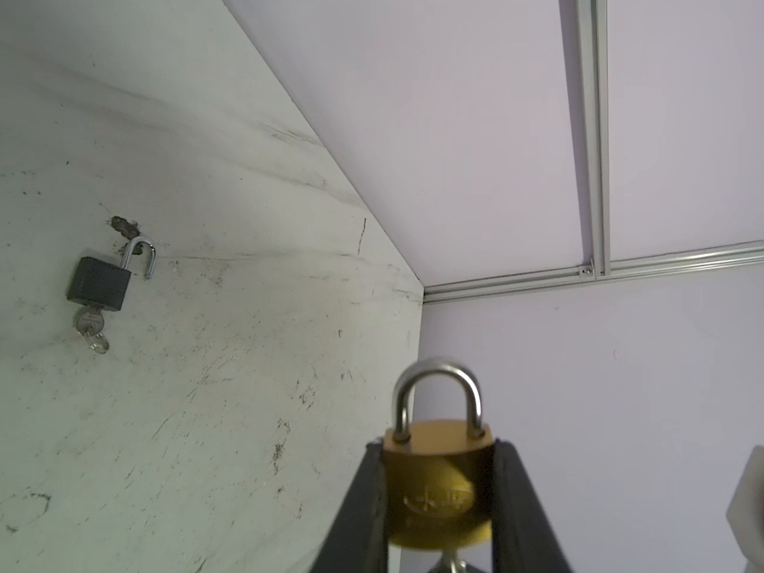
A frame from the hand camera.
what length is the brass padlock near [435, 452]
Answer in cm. 3.9
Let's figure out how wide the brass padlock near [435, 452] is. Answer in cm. 2.4
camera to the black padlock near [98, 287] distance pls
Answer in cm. 27.9
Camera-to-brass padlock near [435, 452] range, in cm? 8.6
